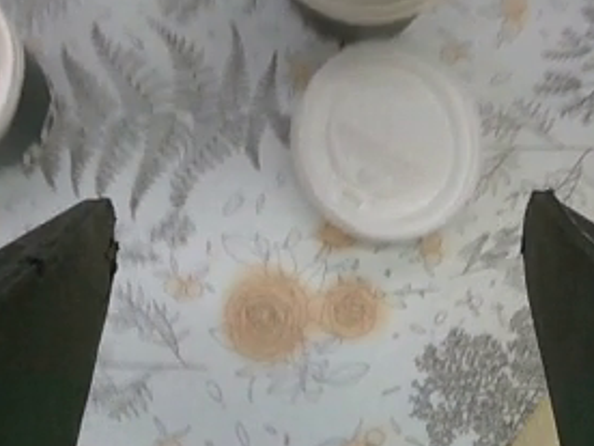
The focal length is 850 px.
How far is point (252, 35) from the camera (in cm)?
44.2
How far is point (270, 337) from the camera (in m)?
0.415
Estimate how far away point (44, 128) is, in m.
0.421
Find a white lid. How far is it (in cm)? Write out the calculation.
Position in the image: (384, 126)
Endpoints: (301, 105), (474, 186)
Span in pixels = sqrt((474 - 301)^2 + (186 - 105)^2) = 191 px
Real span: about 9.1 cm
Depth = focal length * real span / span in pixels = 850 * 9.1 / 191 = 40.5 cm
